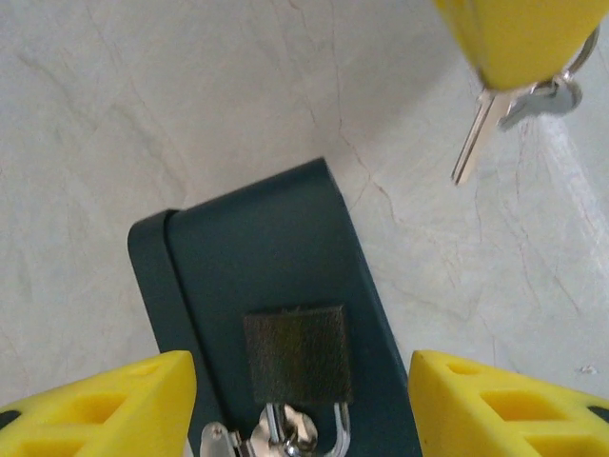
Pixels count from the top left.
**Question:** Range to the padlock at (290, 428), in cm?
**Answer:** That's 12.5 cm.

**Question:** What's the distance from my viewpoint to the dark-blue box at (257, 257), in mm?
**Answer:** The camera is 126 mm from the dark-blue box at (257, 257).

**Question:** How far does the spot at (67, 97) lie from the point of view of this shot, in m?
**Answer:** 0.286 m.

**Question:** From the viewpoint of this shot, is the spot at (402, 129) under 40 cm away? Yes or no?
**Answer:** yes

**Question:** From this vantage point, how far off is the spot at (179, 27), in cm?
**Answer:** I'd estimate 26.8 cm.

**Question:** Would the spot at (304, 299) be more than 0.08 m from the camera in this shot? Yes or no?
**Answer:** yes

